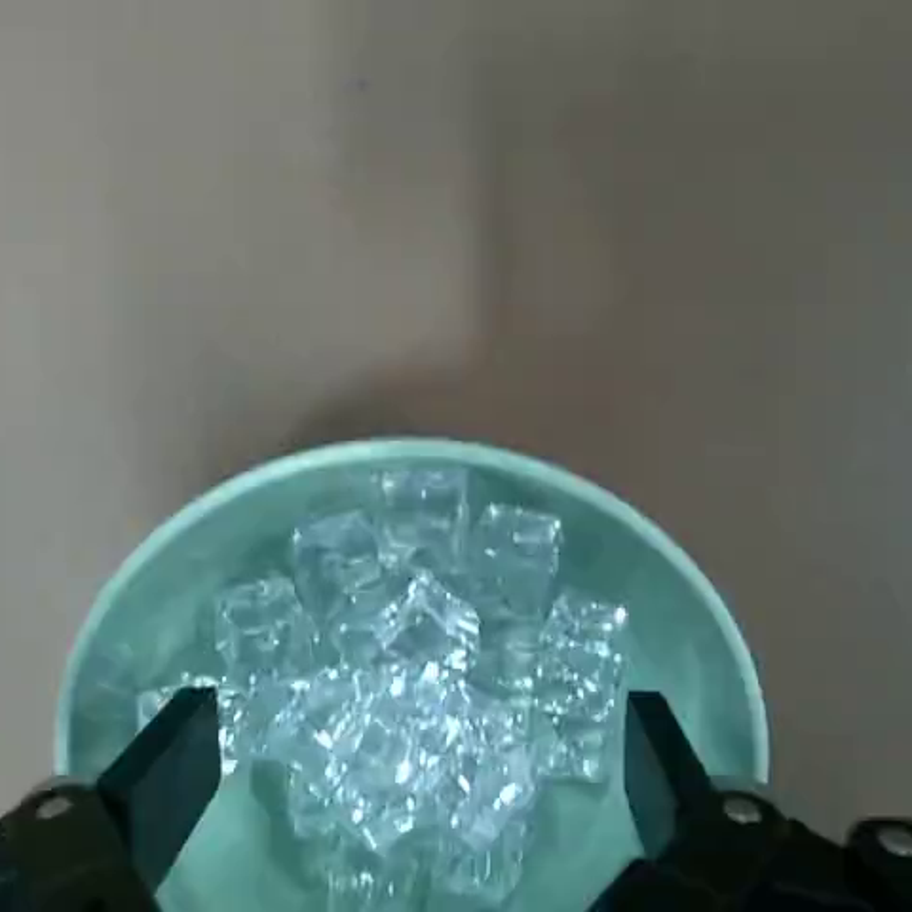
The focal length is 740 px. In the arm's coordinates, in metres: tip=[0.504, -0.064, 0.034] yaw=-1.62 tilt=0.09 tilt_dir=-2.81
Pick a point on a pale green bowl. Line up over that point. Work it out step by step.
Pale green bowl: pixel (240, 863)
Where the gripper would land: (427, 677)
Offset right in the picture ≈ -0.044 m
Offset up in the picture ≈ -0.043 m
Picture right, in the arm's axes = (cos(yaw), sin(yaw)) = (cos(-1.62), sin(-1.62)) = (-0.049, -0.999)
Picture up, in the arm's axes = (-sin(yaw), cos(yaw)) = (0.999, -0.049)
Move = offset right × picture right + offset up × picture up = -0.044 × (-0.049, -0.999) + (-0.043) × (0.999, -0.049) = (-0.041, 0.046) m
New position = tip + move = (0.504, -0.064) + (-0.041, 0.046) = (0.463, -0.018) m
Length of the move = √((-0.041)² + 0.046²) = 0.062 m
Lined up before the move (within 0.02 m)? 0.062 ≥ 0.02, so no
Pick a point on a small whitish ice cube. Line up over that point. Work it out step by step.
Small whitish ice cube: pixel (513, 540)
Where the gripper would land: (427, 677)
Offset right in the picture ≈ 0.019 m
Offset up in the picture ≈ 0.033 m
Picture right, in the arm's axes = (cos(yaw), sin(yaw)) = (cos(-1.62), sin(-1.62)) = (-0.049, -0.999)
Picture up, in the arm's axes = (-sin(yaw), cos(yaw)) = (0.999, -0.049)
Move = offset right × picture right + offset up × picture up = 0.019 × (-0.049, -0.999) + 0.033 × (0.999, -0.049) = (0.032, -0.021) m
New position = tip + move = (0.504, -0.064) + (0.032, -0.021) = (0.536, -0.085) m
Length of the move = √(0.032² + (-0.021)²) = 0.038 m
Lined up before the move (within 0.02 m)? 0.038 ≥ 0.02, so no
